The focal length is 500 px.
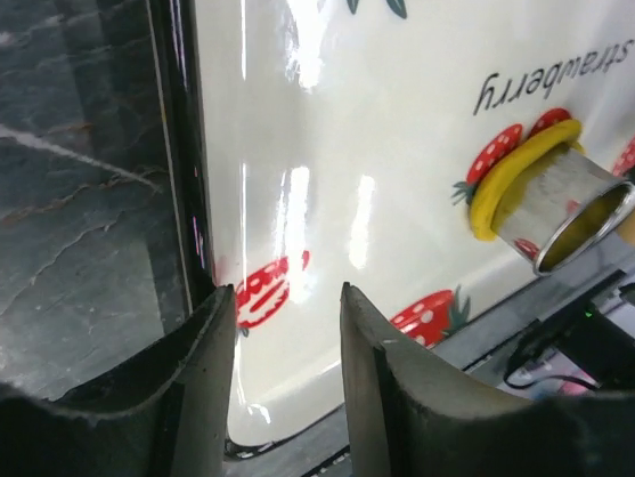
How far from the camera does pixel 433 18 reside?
0.148 m

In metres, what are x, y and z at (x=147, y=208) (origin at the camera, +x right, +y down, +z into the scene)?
(-0.045, -0.008, 0.128)

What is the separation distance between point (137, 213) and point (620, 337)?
555 mm

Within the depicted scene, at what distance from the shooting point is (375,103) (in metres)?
0.156

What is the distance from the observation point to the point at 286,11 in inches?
4.57

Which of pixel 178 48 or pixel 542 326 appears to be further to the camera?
pixel 542 326

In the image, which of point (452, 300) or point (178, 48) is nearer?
point (178, 48)

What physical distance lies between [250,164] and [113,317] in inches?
2.43

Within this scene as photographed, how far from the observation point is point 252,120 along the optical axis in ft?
0.426

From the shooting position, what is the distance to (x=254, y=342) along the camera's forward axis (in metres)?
0.199

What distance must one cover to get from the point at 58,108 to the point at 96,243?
3.9cm

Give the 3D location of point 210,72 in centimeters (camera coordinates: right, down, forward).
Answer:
(-2.5, -3.9, 11.3)

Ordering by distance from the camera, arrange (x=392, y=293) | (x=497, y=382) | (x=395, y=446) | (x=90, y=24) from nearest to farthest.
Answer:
(x=395, y=446) → (x=90, y=24) → (x=392, y=293) → (x=497, y=382)

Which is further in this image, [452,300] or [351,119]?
[452,300]

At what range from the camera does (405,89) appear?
0.160 metres

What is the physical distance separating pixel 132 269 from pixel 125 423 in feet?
0.316

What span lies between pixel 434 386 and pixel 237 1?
88 mm

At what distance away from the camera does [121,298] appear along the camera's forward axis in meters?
0.142

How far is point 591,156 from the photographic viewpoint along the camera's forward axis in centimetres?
29.6

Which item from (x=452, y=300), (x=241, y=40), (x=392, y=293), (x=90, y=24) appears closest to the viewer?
(x=90, y=24)

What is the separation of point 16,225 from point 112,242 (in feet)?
0.080

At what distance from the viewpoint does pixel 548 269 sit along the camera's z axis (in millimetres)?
260

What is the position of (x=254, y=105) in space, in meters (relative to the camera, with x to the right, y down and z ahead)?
(-0.017, -0.035, 0.128)
